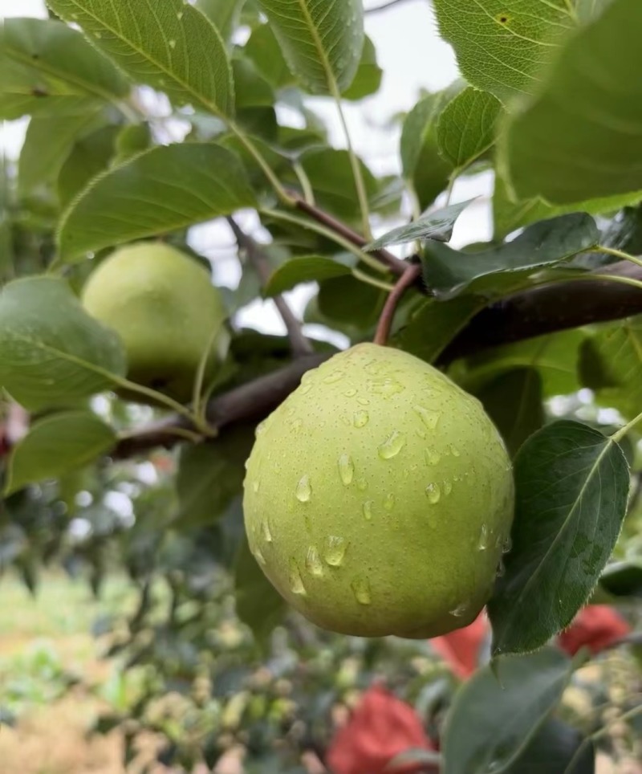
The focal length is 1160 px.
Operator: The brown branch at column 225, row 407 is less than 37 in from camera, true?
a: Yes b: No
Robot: a: Yes
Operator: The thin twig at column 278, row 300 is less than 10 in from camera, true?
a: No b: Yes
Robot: a: No
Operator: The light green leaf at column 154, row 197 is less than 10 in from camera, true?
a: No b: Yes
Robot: a: No
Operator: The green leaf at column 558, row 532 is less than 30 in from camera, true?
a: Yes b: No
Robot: a: Yes
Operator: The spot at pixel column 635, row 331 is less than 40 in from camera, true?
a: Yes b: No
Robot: a: Yes
